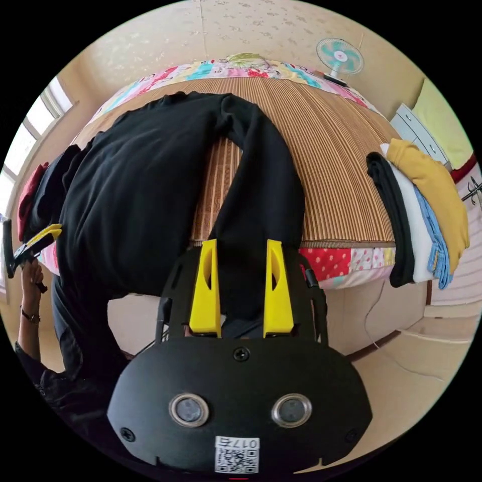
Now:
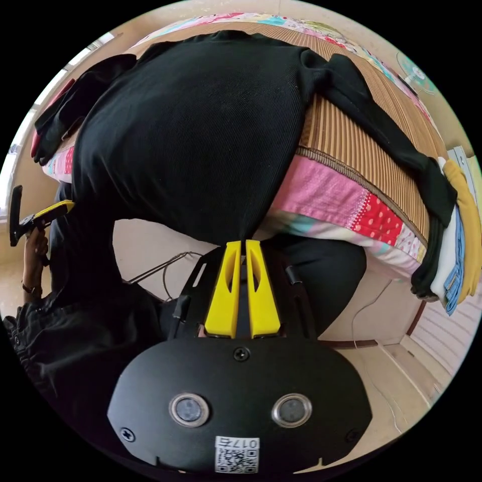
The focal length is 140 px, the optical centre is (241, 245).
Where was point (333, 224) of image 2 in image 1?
hidden
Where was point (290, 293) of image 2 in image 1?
on the gripper
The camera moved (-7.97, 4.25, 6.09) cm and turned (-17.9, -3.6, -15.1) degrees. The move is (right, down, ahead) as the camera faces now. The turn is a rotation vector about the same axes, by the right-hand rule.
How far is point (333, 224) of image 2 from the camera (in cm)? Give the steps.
In image 1: hidden, so can't triangulate
Estimated depth ≈ 17.9 cm
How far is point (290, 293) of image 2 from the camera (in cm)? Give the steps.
In image 1: it moves with the camera, so can't triangulate
Estimated depth ≈ 7.5 cm
